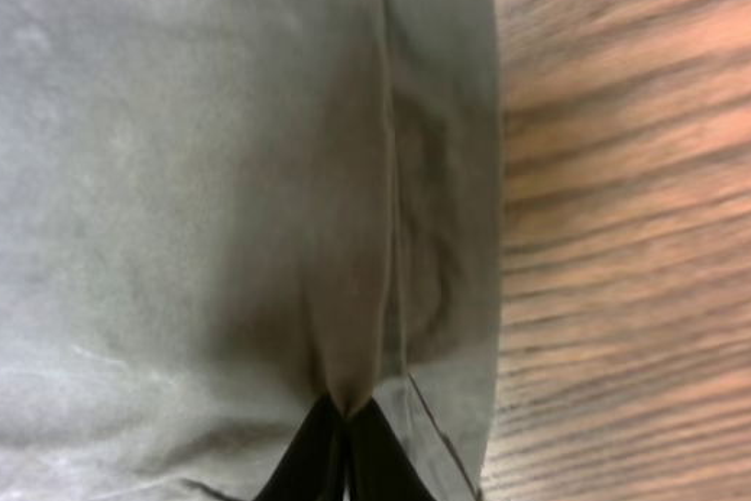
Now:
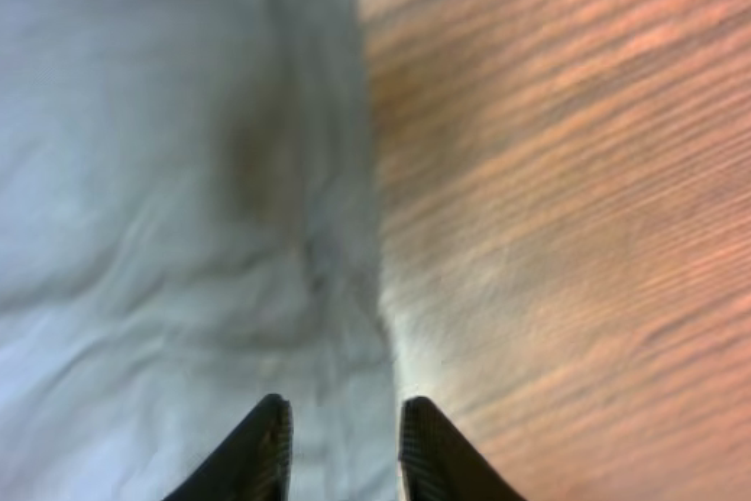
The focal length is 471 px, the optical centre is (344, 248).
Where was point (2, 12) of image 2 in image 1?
[156, 126]
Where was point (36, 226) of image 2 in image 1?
[143, 358]
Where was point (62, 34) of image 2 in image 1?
[219, 156]
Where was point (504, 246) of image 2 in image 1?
[734, 477]
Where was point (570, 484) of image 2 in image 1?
out of view
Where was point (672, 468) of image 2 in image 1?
out of view
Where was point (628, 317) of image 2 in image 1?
out of view
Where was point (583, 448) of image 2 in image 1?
out of view
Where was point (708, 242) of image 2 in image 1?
out of view
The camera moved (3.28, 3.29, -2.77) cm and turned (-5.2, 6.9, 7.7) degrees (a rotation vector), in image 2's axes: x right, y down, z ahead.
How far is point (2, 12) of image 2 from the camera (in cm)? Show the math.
Same point in image 1: (156, 126)
Lens distortion: small
With the camera's turn undone = (156, 126) rotated by (5.2, -6.9, -7.7) degrees = (61, 103)
Disparity in y = 103 - 12 = 91 px
Pixels from centre = 103 - 248 = -145 px
Depth = (focal length × move down - pixels from centre × move ahead) / disparity = (471 × 3.29 - (-145) × (-2.77)) / 91 = (1549.59 - 401.65) / 91 = 1147.94 / 91 = 12.6 cm
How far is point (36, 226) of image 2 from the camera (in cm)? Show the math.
Same point in image 1: (143, 358)
Lens distortion: small
With the camera's turn undone = (143, 358) rotated by (5.2, -6.9, -7.7) degrees = (92, 350)
Disparity in y = 350 - 226 = 124 px
Pixels from centre = 350 - 248 = 102 px
Depth = (focal length × move down - pixels from centre × move ahead) / disparity = (471 × 3.29 - 102 × (-2.77)) / 124 = (1549.59 - (-282.54)) / 124 = 1832.13 / 124 = 14.8 cm
